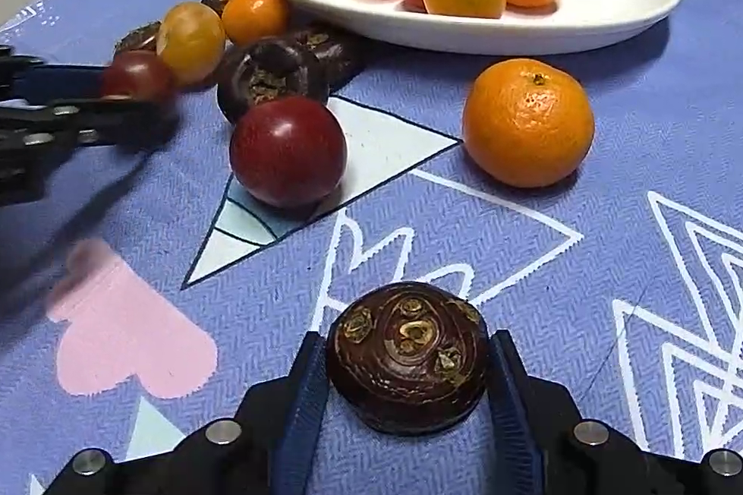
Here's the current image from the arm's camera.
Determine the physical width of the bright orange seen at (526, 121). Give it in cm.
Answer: 4.3
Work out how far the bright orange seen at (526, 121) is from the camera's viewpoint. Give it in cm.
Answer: 13.7
